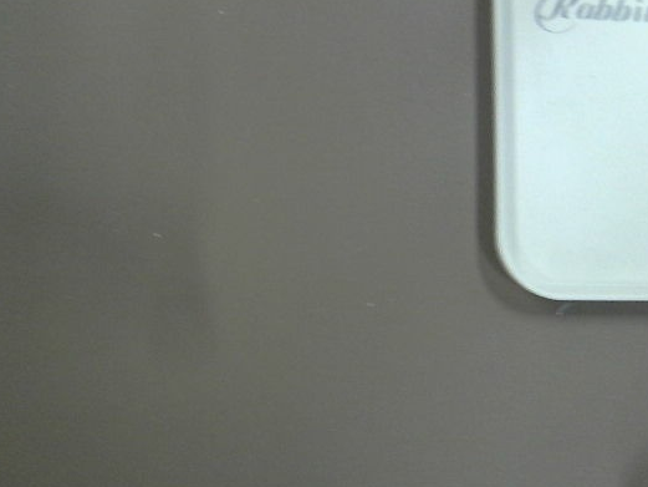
[request] the depth at the point at <372, 406>?
[reply] approximately 30.0 centimeters
[request] Please tell me the depth of the point at <72, 412> as seen from the camera.
[reply] approximately 29.0 centimeters
[request] Looking at this photo, what's the depth of the point at <239, 463>?
[reply] approximately 29.2 centimeters
[request] How much distance separates the camera from the point at <634, 389>?
[reply] approximately 30.9 centimeters
[request] Can you tell if the point at <611, 29> is closer to the camera than the point at <363, 414>? Reply YES or NO.
[reply] NO
[request] Find the distance between the point at <371, 187> and the camera.
[reply] approximately 31.7 centimeters
